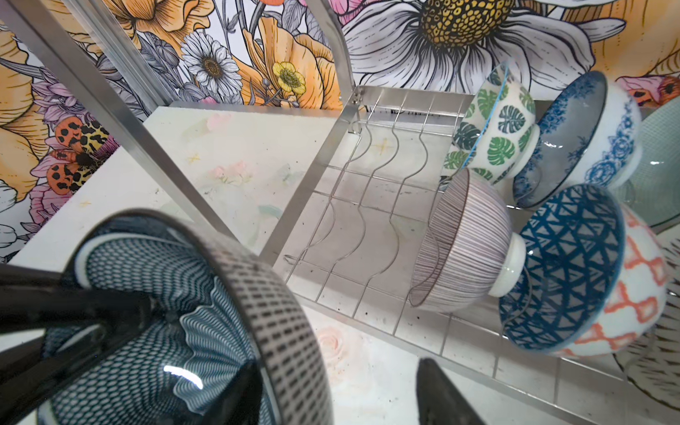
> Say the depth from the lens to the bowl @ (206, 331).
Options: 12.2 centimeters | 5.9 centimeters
12.2 centimeters
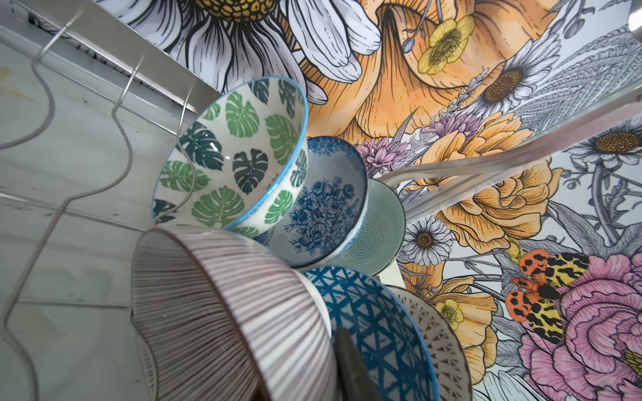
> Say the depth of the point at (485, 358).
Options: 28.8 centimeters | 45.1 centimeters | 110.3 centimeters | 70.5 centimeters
45.1 centimeters
